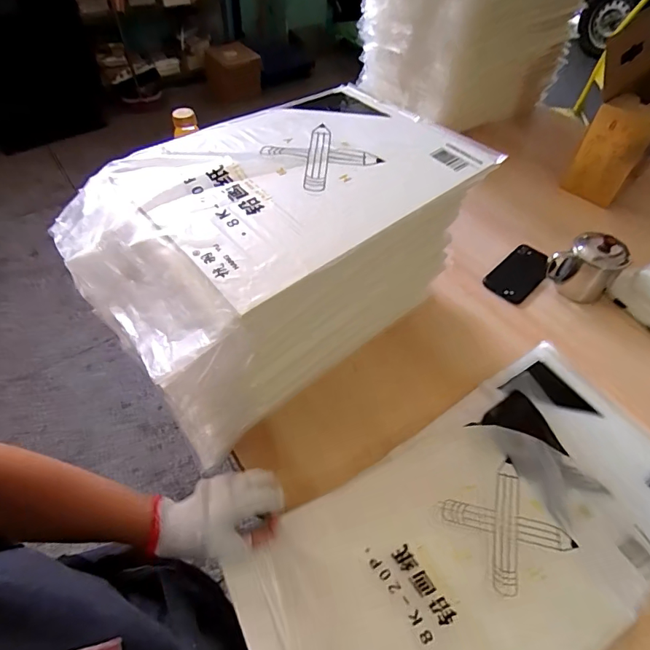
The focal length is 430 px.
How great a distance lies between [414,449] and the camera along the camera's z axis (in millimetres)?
555

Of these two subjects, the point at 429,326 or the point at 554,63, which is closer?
the point at 429,326

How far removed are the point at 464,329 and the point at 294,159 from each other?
41.2cm

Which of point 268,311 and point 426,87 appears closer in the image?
point 268,311

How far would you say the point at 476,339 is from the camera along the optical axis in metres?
0.73

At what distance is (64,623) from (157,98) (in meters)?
2.59

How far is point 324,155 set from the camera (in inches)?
20.15

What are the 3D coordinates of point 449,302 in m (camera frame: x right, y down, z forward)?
(0.215, -0.038, 0.738)

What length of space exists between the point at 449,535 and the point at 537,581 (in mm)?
95

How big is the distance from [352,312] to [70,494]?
0.36 metres

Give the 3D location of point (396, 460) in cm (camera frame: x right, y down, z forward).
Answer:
(9.0, 17.3, 54.7)

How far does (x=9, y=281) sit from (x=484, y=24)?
179.8cm

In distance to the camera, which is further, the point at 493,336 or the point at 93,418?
the point at 93,418

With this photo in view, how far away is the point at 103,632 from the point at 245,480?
22.9cm

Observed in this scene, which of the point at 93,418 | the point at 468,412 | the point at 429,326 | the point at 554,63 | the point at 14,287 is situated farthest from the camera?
the point at 14,287

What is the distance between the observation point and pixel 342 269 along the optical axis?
442mm

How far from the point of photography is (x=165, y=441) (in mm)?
1361

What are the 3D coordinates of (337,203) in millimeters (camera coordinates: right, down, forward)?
(14, -131, 463)

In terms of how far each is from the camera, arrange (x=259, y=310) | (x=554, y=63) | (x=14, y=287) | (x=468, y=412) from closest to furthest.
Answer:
(x=259, y=310) → (x=468, y=412) → (x=554, y=63) → (x=14, y=287)

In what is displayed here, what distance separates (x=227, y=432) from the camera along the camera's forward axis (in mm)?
521

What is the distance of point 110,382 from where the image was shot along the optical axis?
1.49 metres

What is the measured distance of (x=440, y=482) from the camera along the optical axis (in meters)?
0.52

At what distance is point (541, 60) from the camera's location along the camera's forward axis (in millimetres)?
1035
